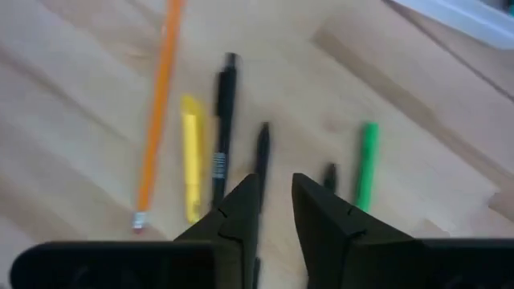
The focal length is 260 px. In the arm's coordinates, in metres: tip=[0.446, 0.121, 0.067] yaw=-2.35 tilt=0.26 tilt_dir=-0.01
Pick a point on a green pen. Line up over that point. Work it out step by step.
Green pen: at (367, 164)
Spot straight below the gripper: (288, 152)
Gap right in the picture ≈ 0.052 m
Gap up in the picture ≈ -0.006 m
Picture right, in the arm's axes = (cos(yaw), sin(yaw)) = (cos(-2.35), sin(-2.35)) = (-0.703, -0.711)
Picture up, in the arm's axes = (-sin(yaw), cos(yaw)) = (0.711, -0.703)
Move = gap right * picture right + gap up * picture up = 0.052 * (-0.703, -0.711) + (-0.006) * (0.711, -0.703) = (-0.041, -0.033) m
Target = tip + move = (0.446, 0.121) + (-0.041, -0.033) = (0.405, 0.088) m
Distance to move = sqrt((-0.041)^2 + (-0.033)^2) = 0.053 m
Already lined up (within 0.02 m)? 0.053 >= 0.02, so no
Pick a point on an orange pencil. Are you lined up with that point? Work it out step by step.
Orange pencil: at (157, 112)
Spot straight below the gripper: (288, 152)
Gap right in the picture ≈ -0.092 m
Gap up in the picture ≈ 0.026 m
Picture right, in the arm's axes = (cos(yaw), sin(yaw)) = (cos(-2.35), sin(-2.35)) = (-0.703, -0.711)
Picture up, in the arm's axes = (-sin(yaw), cos(yaw)) = (0.711, -0.703)
Move = gap right * picture right + gap up * picture up = -0.092 * (-0.703, -0.711) + 0.026 * (0.711, -0.703) = (0.083, 0.047) m
Target = tip + move = (0.446, 0.121) + (0.083, 0.047) = (0.529, 0.168) m
Distance to move = sqrt(0.083^2 + 0.047^2) = 0.095 m
Lined up (within 0.02 m)? 0.095 >= 0.02, so no
